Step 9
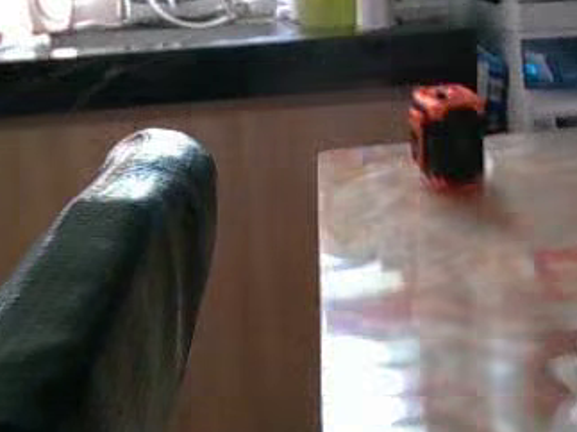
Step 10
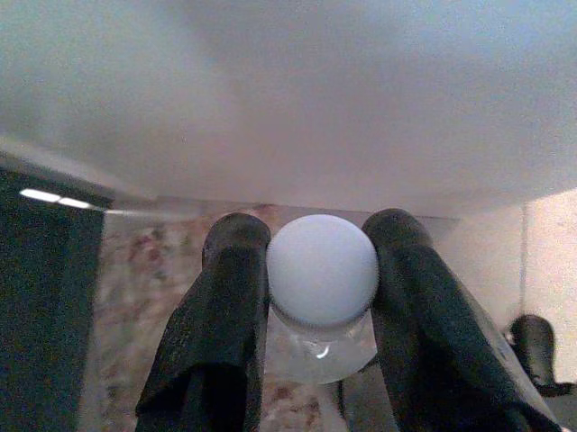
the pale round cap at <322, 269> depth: 8.2 cm
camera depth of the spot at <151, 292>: 65.3 cm
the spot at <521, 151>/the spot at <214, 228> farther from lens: the spot at <521, 151>
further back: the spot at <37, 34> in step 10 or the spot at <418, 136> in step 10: the spot at <418, 136> in step 10
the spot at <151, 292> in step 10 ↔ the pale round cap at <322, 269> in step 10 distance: 63.9 cm
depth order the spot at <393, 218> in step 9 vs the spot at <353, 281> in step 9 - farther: the spot at <393, 218> in step 9
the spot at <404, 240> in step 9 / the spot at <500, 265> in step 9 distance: 8.5 cm
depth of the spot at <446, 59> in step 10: 13.6 cm
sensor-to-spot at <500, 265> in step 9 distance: 53.6 cm
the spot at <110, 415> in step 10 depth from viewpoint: 63.8 cm
